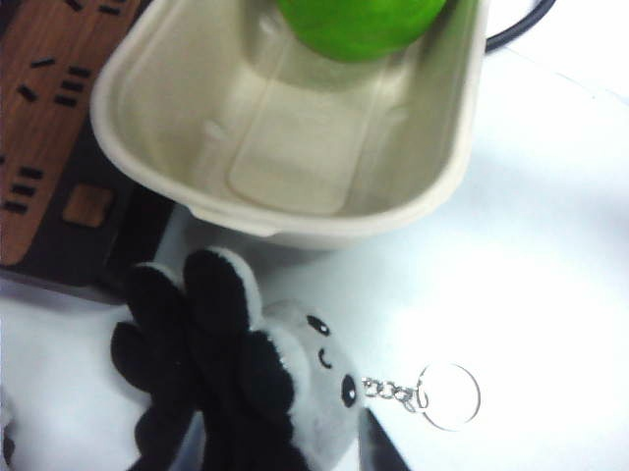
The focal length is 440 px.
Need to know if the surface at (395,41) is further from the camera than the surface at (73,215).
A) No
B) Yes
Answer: B) Yes
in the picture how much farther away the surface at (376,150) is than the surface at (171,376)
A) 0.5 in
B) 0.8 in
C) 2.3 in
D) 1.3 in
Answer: C) 2.3 in
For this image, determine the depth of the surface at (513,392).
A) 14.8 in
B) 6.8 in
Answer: B) 6.8 in
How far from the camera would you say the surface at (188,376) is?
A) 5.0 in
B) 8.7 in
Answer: A) 5.0 in
